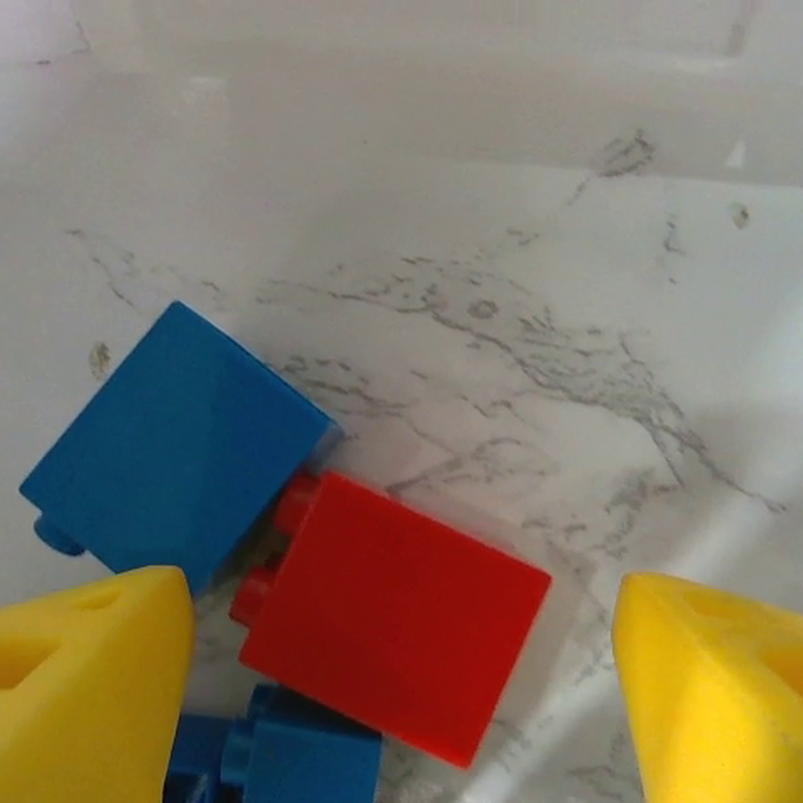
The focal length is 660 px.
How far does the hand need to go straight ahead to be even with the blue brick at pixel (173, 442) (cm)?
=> 1.5 centimetres
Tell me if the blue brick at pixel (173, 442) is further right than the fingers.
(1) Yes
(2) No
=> (2) No
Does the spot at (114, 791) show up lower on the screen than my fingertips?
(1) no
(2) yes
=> (2) yes
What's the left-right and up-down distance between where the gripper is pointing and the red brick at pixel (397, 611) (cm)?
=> left by 0.1 centimetres; down by 0.3 centimetres
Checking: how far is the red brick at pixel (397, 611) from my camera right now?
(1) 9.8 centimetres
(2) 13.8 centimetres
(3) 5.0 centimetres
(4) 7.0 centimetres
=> (1) 9.8 centimetres
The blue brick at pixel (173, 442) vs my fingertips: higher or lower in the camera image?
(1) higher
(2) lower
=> (1) higher
